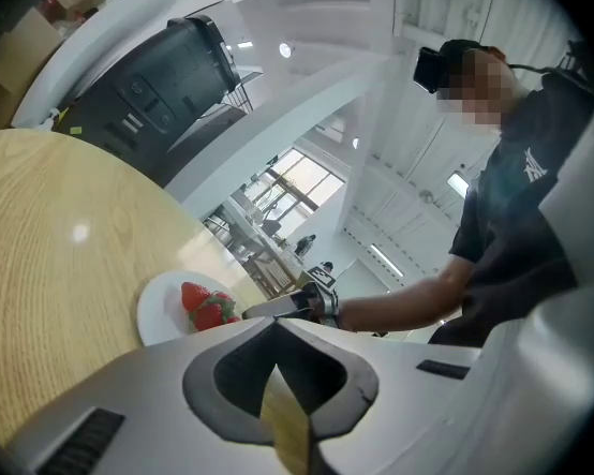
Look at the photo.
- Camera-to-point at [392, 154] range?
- 1823 mm
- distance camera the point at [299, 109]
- 683 mm
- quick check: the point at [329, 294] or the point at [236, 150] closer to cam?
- The point at [329, 294]
